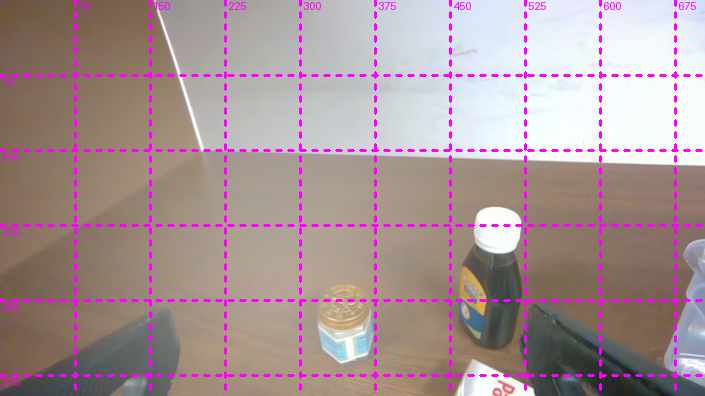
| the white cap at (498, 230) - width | 0.030 meters |
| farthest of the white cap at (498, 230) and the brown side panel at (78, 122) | The brown side panel |
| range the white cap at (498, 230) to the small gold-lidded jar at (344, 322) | 0.127 meters |
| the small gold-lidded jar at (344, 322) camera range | 0.260 meters |
